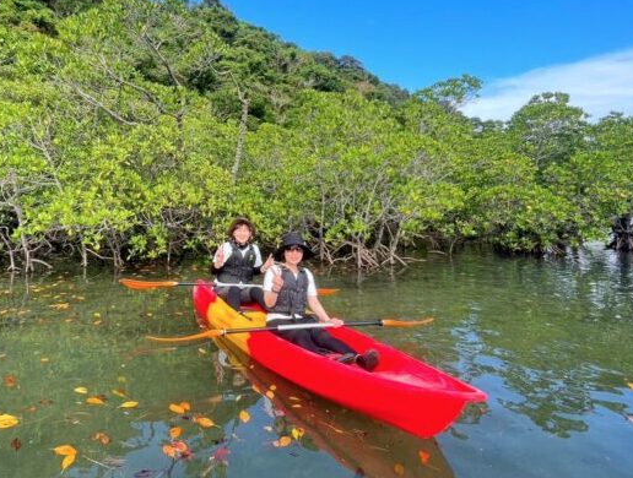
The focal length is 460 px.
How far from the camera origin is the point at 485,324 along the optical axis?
7.90 metres

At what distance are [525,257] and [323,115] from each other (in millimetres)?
10517

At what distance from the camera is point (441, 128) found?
846 inches

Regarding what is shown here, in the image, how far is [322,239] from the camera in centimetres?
1549

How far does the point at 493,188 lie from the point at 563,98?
29.1ft

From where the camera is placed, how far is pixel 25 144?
1153 cm

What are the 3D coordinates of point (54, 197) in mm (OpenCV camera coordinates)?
(-6046, -941, 10668)

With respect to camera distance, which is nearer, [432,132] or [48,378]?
[48,378]

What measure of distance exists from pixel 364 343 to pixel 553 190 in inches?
680

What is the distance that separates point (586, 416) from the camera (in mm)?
4298

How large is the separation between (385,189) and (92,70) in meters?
9.45

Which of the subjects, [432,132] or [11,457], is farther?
[432,132]

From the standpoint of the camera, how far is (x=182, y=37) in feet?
49.6

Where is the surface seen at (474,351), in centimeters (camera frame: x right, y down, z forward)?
(224, 160, 637)

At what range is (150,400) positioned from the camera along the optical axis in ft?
15.1

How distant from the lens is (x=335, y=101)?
19902 mm

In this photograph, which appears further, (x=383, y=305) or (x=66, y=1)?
(x=66, y=1)

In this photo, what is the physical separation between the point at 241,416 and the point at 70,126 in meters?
11.4

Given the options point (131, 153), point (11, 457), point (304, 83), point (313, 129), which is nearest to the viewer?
point (11, 457)

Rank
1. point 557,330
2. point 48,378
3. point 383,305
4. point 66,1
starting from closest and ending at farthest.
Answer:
point 48,378 < point 557,330 < point 383,305 < point 66,1

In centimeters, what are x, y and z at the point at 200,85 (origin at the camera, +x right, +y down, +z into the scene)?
(-859, -1139, 3440)

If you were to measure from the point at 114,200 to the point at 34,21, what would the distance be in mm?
25972

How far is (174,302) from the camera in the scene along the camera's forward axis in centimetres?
937
